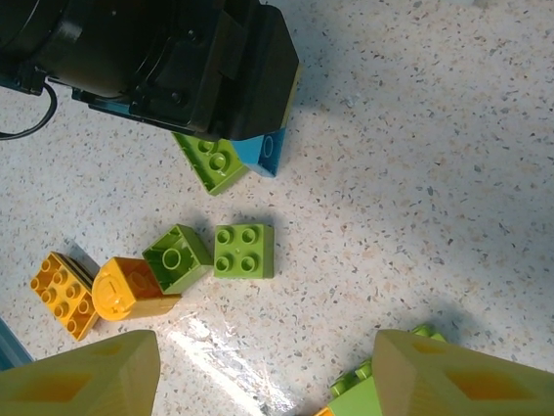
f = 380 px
**Where is the yellow brick at (63, 296) left-right relative to the gripper fingers, and how far (inches)? Tell me briefly.**
Looks like 5.5 inches to the left.

**How far from the tips of my gripper is the green brick at (209, 161) (inches)? Answer in a sentence.**
The fingertips are 6.9 inches from the green brick at (209, 161).

**How far forward must the end effector still travel before its fingertips draw even with the yellow brick at (63, 296) (inches)? Answer in a sentence.**
The yellow brick at (63, 296) is 5.6 inches ahead.

